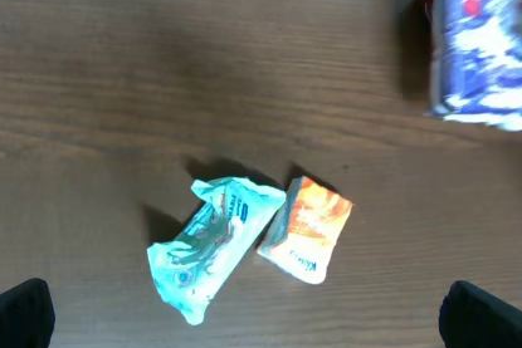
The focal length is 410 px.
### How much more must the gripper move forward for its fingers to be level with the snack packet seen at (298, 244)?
18.6 cm.

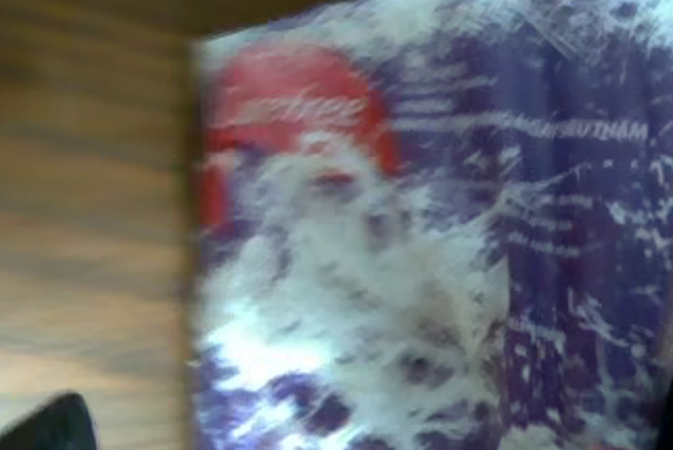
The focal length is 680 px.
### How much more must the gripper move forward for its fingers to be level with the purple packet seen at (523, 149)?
2.3 cm.

